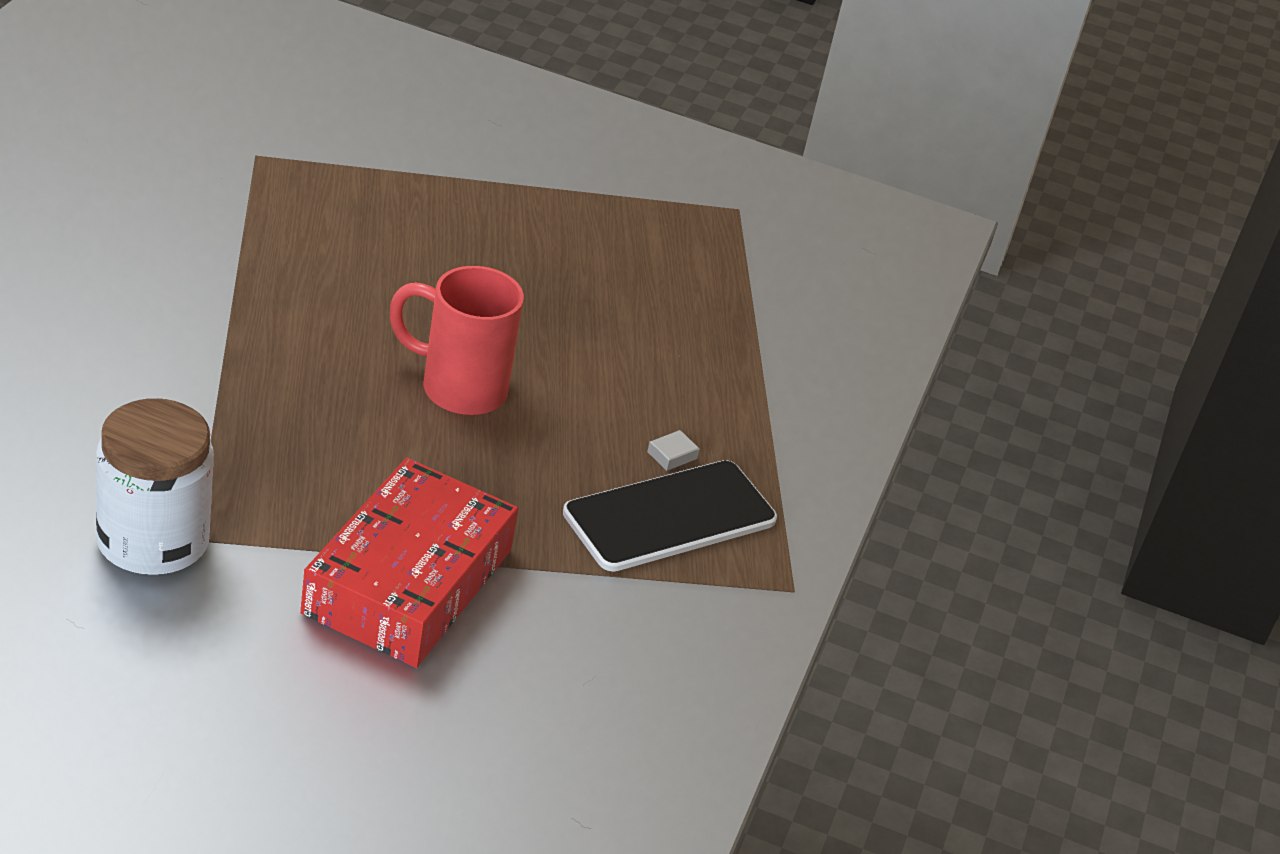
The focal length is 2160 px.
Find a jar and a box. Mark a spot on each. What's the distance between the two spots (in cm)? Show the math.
Jar: pixel (154, 486), depth ~ 143.5 cm
Box: pixel (408, 561), depth ~ 148.0 cm
Gap across the image ~ 17.2 cm
Depth gap = 148.0 - 143.5 = 4.5 cm
Distance = sqrt(gap across the image**2 + depth gap**2) = sqrt(17.2**2 + 4.5**2) = 17.8 cm
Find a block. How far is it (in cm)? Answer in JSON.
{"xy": [673, 450], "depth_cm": 166.6}
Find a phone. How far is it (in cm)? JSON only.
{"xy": [668, 515], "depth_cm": 161.5}
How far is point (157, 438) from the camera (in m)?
1.445
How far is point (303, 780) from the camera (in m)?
1.379
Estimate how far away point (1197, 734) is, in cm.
282.5
